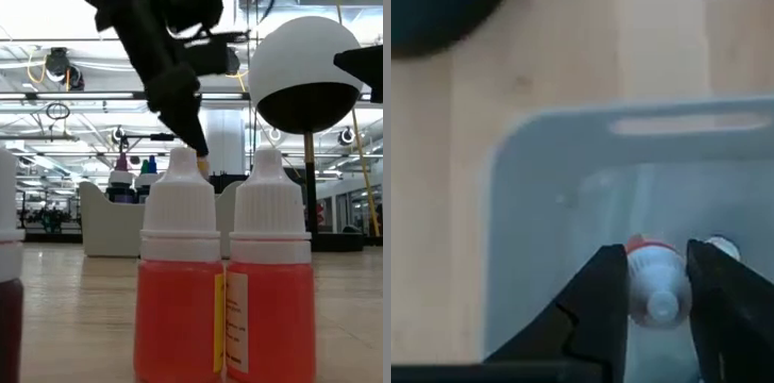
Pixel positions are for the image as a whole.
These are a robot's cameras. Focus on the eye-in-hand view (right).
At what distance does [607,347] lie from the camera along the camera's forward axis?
0.209 feet

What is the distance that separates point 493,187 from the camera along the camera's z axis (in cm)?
16.2

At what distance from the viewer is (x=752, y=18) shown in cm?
22.6

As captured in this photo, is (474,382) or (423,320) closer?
(474,382)

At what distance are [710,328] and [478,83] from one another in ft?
0.698

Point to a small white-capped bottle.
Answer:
(656, 289)

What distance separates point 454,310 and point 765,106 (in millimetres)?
182

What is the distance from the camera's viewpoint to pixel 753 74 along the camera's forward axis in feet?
0.731

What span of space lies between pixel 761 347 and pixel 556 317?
2.8cm

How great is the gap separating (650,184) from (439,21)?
136 mm

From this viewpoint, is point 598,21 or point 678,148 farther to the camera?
point 598,21

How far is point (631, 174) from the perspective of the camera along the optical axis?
0.232 meters

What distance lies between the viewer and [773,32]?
8.75 inches

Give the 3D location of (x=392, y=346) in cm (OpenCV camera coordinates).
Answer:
(-9.9, 8.1, 26.3)

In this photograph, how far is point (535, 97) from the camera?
25.4 centimetres

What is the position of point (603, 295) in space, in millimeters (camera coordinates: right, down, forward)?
(4, 16, 78)

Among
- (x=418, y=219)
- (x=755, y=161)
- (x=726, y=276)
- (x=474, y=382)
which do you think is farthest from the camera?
(x=418, y=219)

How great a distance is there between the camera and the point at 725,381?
7.8 cm
